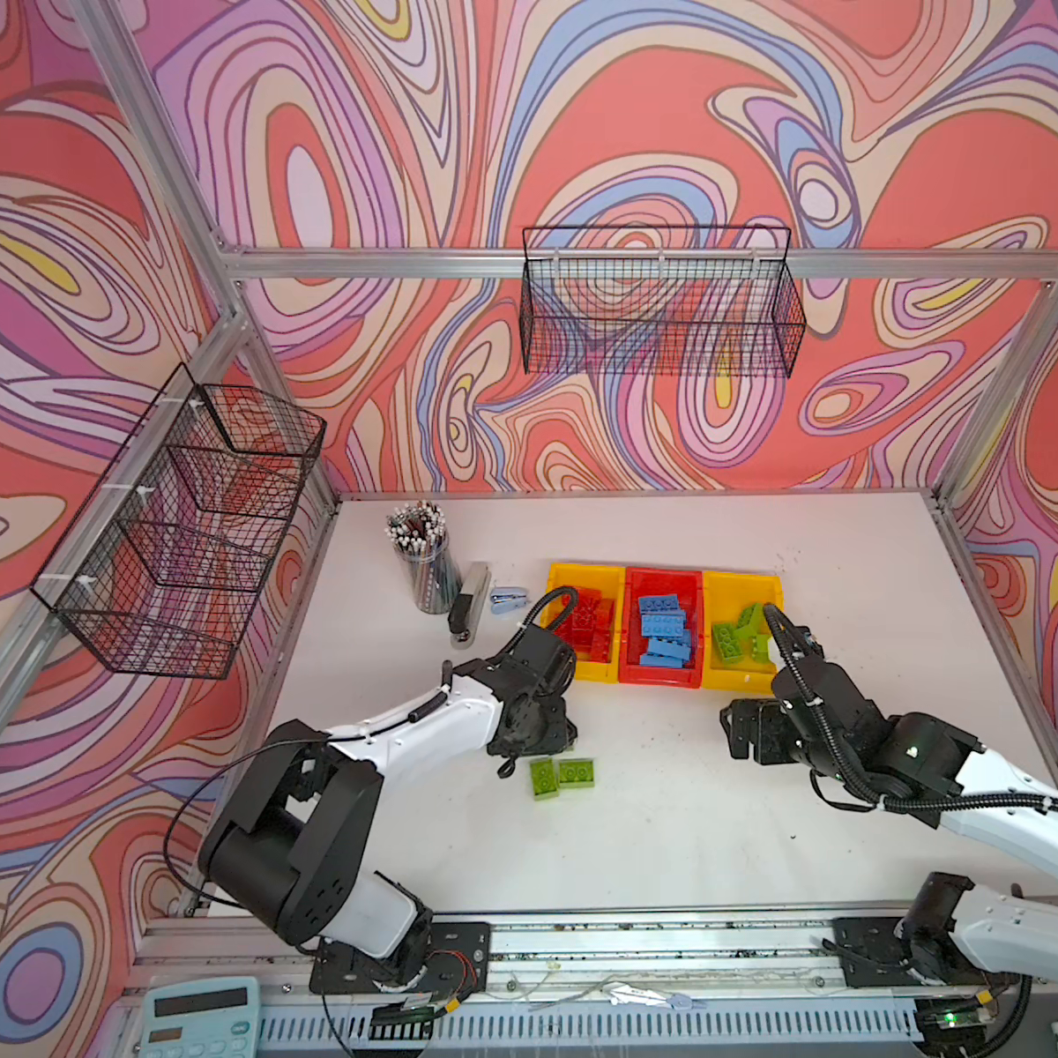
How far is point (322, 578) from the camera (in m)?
1.135
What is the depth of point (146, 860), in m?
0.772
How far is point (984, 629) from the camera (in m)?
1.063
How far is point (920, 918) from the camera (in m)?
0.664
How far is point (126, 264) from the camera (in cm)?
76.5
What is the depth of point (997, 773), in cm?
51.7
